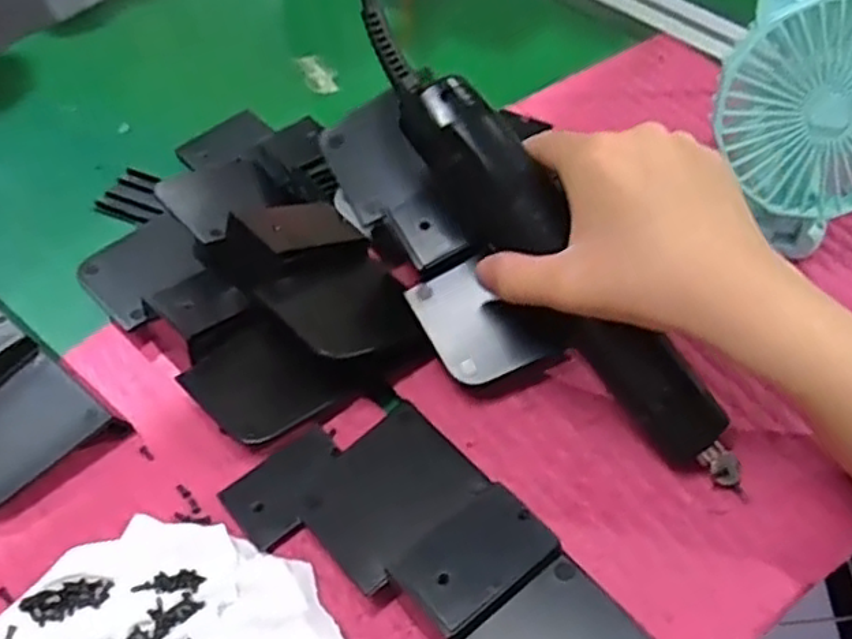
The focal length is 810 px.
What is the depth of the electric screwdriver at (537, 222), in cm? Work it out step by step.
Edges: (407, 87), (739, 485)
Real size across the view ≈ 23.0 cm
Apparent size = sqrt((739 - 407)^2 + (485 - 87)^2) = 518 px
Depth = focal length * real size / apparent size = 810 * 23.0 / 518 = 36.0 cm
